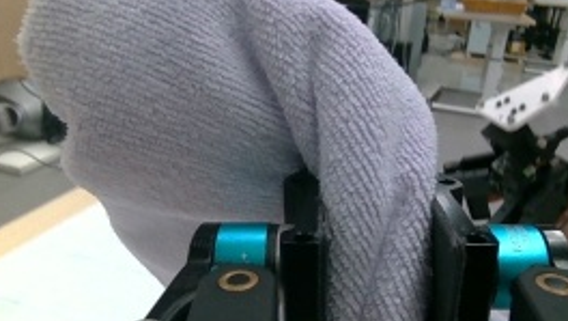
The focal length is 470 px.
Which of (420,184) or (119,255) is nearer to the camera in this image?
(420,184)

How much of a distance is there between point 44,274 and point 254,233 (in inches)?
16.29

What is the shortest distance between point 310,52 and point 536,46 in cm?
572.3

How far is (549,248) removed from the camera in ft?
0.26

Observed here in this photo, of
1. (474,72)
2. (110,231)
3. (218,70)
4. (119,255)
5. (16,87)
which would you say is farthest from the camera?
(474,72)

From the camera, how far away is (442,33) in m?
4.70

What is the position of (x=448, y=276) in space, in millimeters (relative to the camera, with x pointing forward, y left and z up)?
(77, -28, -20)

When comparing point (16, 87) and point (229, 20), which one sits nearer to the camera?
point (229, 20)

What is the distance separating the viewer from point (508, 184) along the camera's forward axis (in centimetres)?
34.5

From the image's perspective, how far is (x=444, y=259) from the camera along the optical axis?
8.0 cm

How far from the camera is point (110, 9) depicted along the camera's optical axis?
0.323 ft

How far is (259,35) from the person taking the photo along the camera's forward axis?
0.09 metres

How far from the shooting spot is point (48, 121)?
229.6 cm

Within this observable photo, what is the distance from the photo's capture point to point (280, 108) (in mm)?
97

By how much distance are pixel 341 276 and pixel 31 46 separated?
3.14 inches

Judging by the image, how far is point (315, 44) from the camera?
9.2cm

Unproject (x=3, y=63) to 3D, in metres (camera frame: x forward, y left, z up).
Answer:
(2.769, 1.561, 0.537)

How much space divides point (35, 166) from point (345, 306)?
2322 millimetres

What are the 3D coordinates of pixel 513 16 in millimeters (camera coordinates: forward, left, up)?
(2899, -1460, 918)

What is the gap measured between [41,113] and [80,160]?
2444mm

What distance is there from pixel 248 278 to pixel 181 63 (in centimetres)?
4.7

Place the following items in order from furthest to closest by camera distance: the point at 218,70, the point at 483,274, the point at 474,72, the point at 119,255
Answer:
the point at 474,72 > the point at 119,255 > the point at 218,70 > the point at 483,274
